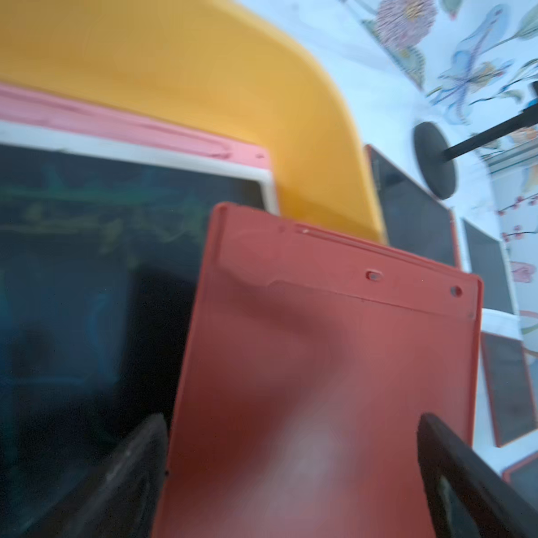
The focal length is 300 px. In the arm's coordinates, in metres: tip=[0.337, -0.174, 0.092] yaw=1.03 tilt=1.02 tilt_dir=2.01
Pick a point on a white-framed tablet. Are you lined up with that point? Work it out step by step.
White-framed tablet: pixel (8, 279)
Spot straight below the gripper: (263, 426)
Error right in the image: about -0.078 m
Error up in the image: about 0.046 m
Image right, in the arm's axes = (cos(yaw), sin(yaw)) = (cos(1.03), sin(1.03)) = (0.515, 0.857)
Image up, in the arm's axes = (-sin(yaw), cos(yaw)) = (-0.857, 0.515)
Move = error right * image right + error up * image up = -0.078 * (0.515, 0.857) + 0.046 * (-0.857, 0.515) = (-0.080, -0.043) m
New position = tip + move = (0.337, -0.174) + (-0.080, -0.043) = (0.257, -0.217) m
Length of the move = sqrt((-0.080)^2 + (-0.043)^2) = 0.091 m
Lined up (within 0.02 m)? 0.091 >= 0.02, so no
